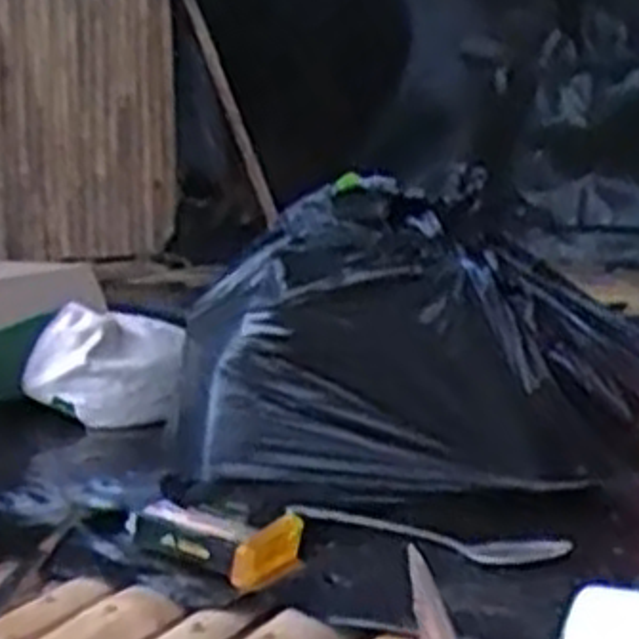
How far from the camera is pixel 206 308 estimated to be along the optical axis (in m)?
0.796

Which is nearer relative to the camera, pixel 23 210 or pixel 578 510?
pixel 578 510

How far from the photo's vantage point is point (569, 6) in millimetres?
2113

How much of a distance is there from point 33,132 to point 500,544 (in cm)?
156.0

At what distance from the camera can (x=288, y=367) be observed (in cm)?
73.8

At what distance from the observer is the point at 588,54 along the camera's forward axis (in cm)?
213.0

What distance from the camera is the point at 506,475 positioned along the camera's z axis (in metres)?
0.762

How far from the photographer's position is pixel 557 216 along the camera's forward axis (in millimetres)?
2171

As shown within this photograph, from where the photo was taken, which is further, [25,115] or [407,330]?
[25,115]

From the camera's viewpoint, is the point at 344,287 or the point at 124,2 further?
the point at 124,2

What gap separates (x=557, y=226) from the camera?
2.172 metres

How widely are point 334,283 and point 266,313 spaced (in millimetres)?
47

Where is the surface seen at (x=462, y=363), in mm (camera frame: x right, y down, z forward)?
(86, 27, 745)

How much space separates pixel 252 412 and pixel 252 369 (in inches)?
1.10

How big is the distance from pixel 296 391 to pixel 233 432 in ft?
0.160

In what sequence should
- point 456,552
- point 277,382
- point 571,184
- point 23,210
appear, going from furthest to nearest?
point 571,184 → point 23,210 → point 277,382 → point 456,552

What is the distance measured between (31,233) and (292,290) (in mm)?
1388

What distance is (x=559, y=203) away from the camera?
2168 mm

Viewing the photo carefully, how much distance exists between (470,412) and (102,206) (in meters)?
1.598

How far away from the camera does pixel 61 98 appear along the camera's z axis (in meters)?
2.116

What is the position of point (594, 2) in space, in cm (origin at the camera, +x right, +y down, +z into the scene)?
(46.2, -53.9, 210.4)

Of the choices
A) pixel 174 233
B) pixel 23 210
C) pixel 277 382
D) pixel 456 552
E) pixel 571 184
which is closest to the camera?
pixel 456 552

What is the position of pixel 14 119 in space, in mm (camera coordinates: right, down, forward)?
(-521, -343, 1997)
